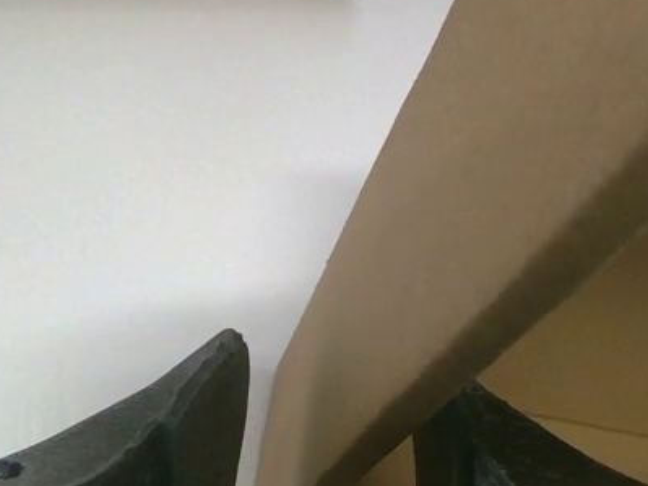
Depth-wise, which is further back, point (122, 290) or point (491, 108)?
point (122, 290)

Say how much deeper point (275, 278) sits than point (171, 441).
5.4 inches

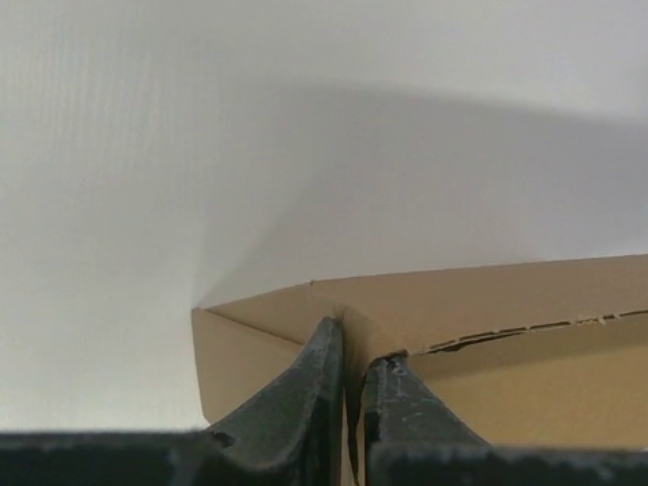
Depth-wise, which is further back, point (161, 77) or point (429, 145)?
point (429, 145)

